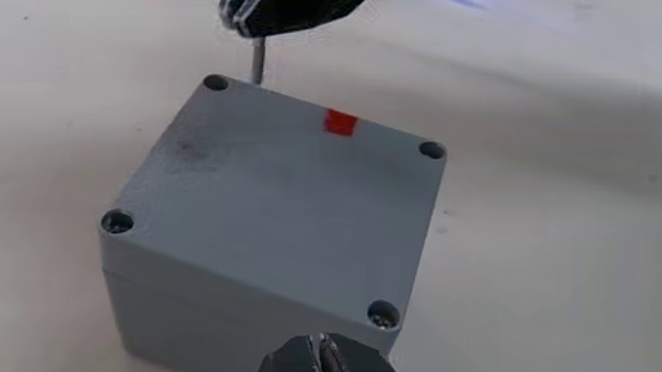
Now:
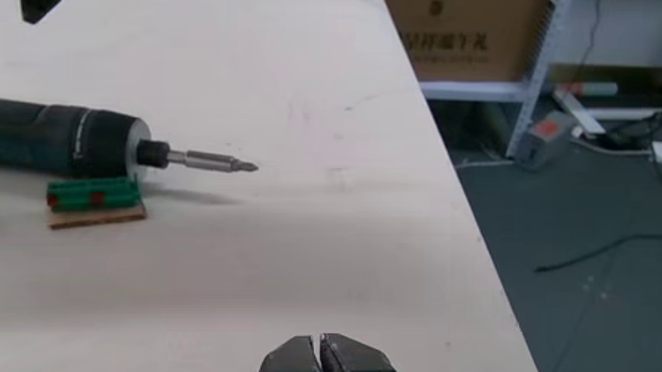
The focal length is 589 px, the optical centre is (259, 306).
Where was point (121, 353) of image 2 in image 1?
[352, 86]
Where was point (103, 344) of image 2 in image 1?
[338, 75]
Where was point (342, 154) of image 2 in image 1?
out of view
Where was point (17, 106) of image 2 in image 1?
out of view
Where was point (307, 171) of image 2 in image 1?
[553, 2]
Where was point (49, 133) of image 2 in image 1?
out of view
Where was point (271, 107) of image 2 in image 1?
out of view
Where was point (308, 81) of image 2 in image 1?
out of view
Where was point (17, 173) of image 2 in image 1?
out of view
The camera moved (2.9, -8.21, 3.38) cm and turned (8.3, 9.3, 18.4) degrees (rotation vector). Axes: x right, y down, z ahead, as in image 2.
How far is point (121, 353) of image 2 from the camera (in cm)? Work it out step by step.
Same point in image 1: (352, 86)
Lens distortion: small
With the camera's turn undone = (352, 86) rotated by (-8.3, -9.3, -18.4) degrees = (198, 176)
Shift in y = 176 - 353 = -177 px
Pixels from centre = 176 - 306 = -130 px
Depth = (focal length × move down - pixels from centre × move ahead) / shift = (589 × (-8.21) - (-130) × 3.38) / (-177) = (-4835.69 - (-439.4)) / (-177) = -4396.29 / (-177) = 24.8 cm
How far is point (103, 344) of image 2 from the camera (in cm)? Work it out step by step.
Same point in image 1: (338, 75)
Lens distortion: small
With the camera's turn undone = (338, 75) rotated by (-8.3, -9.3, -18.4) degrees = (182, 170)
Shift in y = 170 - 344 = -174 px
Pixels from centre = 170 - 306 = -136 px
Depth = (focal length × move down - pixels from centre × move ahead) / shift = (589 × (-8.21) - (-136) × 3.38) / (-174) = (-4835.69 - (-459.68)) / (-174) = -4376.01 / (-174) = 25.1 cm
